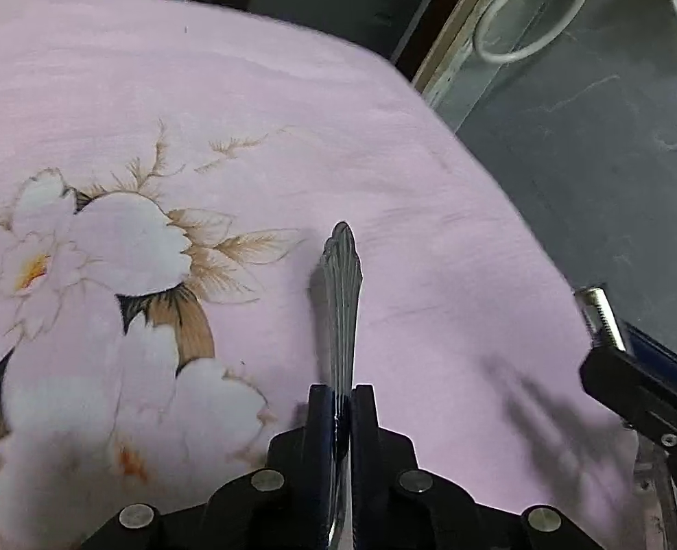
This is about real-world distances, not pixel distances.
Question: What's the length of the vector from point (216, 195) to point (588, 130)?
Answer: roughly 73.5 cm

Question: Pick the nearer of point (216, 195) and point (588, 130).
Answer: point (216, 195)

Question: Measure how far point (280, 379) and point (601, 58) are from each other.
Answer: roughly 81.2 cm

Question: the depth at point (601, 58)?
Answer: roughly 59.4 cm

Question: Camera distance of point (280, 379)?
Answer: roughly 13.6 cm

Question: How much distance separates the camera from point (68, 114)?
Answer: roughly 16.3 cm

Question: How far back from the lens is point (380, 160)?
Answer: roughly 23.9 cm

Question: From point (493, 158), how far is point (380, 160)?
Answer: roughly 72.0 cm

